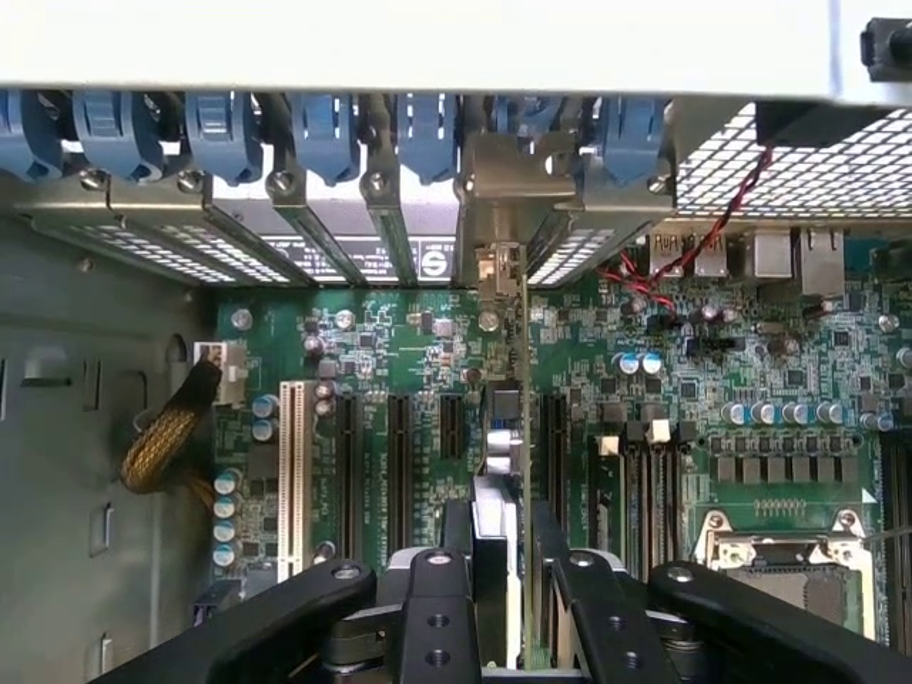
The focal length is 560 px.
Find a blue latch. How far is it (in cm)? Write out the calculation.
Location: (223, 131)
Endpoints: (190, 142), (259, 131)
Apparent span = √((259 - 190)² + (142 - 131)²) = 70 px
Actual span ≈ 1.3 cm
Distance = focal length · actual span / apparent span = 560 · 1.3 / 70 = 10.4 cm
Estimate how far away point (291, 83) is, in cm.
7.9
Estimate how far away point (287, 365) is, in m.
0.227
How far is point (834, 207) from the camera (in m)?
0.186
